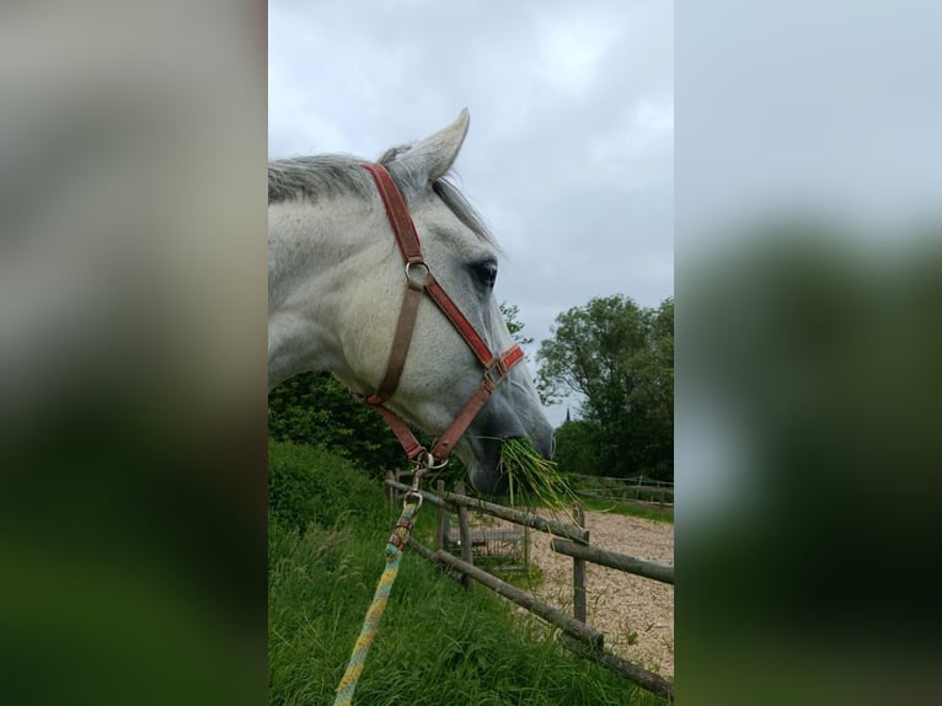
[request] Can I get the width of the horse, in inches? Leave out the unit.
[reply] 19.5
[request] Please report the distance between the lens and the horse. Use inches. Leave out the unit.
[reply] 45.7
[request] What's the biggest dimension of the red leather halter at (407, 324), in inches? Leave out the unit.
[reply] 21.2
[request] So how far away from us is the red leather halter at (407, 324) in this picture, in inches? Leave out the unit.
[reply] 45.8
